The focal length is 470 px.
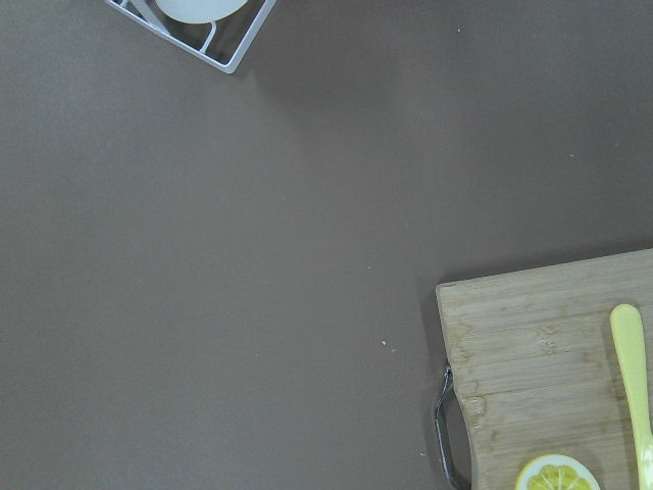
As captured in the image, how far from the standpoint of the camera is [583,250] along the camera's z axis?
1.200 feet

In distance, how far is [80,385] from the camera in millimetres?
382

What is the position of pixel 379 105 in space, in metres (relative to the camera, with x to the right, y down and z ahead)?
(0.042, -0.114, 0.382)

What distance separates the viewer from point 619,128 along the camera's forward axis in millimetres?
370

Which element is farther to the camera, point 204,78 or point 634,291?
point 204,78

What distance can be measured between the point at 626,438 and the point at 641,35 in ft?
1.015

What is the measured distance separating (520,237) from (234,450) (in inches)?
10.99

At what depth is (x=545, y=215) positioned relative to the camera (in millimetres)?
369

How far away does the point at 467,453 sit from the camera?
362 millimetres

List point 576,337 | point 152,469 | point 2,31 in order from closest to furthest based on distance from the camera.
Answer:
1. point 576,337
2. point 152,469
3. point 2,31

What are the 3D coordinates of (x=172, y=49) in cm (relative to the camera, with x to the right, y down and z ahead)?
(-12.8, -16.5, 39.4)

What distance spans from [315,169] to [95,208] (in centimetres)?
18.4

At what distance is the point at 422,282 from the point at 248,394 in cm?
16.3

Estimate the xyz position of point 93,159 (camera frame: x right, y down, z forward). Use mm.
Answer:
(-193, -73, 392)

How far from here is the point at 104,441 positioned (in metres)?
0.378

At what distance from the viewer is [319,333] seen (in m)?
0.374

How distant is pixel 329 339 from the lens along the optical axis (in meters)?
0.373

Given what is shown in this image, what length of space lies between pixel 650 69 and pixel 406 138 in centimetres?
19.8

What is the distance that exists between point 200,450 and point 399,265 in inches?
8.42

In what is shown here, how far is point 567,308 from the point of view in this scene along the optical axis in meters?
0.348

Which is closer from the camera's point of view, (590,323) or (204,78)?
(590,323)

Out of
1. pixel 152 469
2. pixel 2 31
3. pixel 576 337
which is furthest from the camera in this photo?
pixel 2 31
